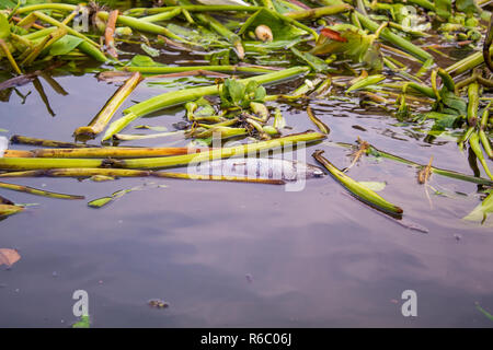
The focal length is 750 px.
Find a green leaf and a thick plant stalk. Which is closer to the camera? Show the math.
Green leaf: at (273, 24), depth ≈ 152.5 cm
Thick plant stalk: at (220, 153), depth ≈ 108.6 cm
Compare the depths: 108.6 < 152.5
Closer: thick plant stalk
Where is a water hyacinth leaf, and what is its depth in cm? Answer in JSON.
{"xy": [345, 42], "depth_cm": 144.6}
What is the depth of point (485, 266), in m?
0.940
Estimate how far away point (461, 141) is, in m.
1.193
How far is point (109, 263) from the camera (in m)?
0.915
